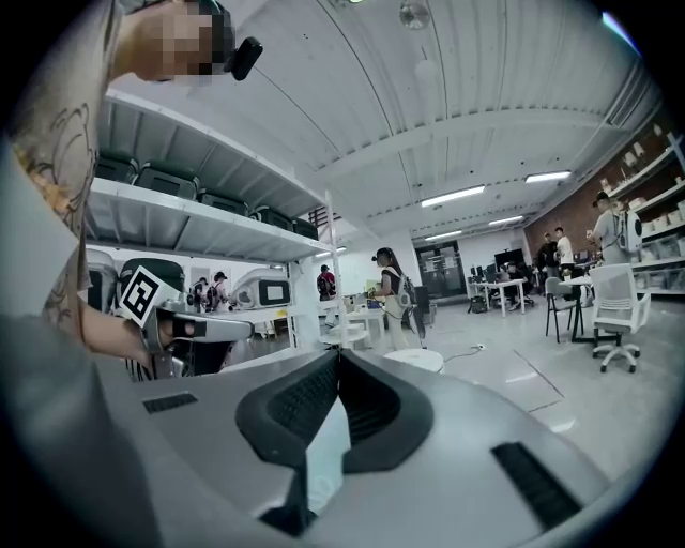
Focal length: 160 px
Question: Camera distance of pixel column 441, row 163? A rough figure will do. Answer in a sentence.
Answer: It's about 2.1 m away.

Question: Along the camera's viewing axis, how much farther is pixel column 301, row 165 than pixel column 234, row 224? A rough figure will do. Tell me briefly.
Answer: 1.4 m more distance.

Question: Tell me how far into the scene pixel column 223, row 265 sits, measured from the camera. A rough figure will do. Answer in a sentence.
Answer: I'd estimate 4.6 m.

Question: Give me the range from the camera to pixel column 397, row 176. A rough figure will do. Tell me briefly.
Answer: About 2.5 m.

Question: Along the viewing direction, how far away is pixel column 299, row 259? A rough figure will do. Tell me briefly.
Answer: Approximately 1.5 m.

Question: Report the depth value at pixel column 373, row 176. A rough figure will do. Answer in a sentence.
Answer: I'd say 2.5 m.

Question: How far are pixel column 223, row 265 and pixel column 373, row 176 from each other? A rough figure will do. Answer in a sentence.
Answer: I get 5.1 m.

